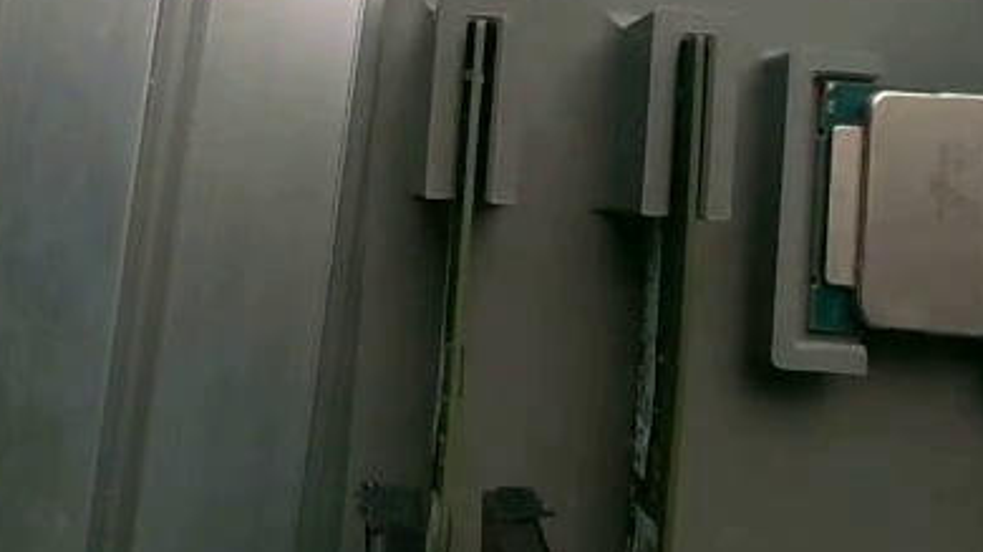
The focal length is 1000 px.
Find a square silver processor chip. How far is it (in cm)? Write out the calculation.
Pixel: (969, 172)
Edge pixels: (959, 333), (972, 96)
Size in the image = √((972 − 959)² + (333 − 96)²) = 237 px
Physical size ≈ 4.2 cm
Distance from the camera = focal length × physical size / size in the image = 1000 × 4.2 / 237 = 17.7 cm
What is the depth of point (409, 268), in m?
0.19
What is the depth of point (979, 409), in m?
0.19
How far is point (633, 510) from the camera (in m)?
0.18
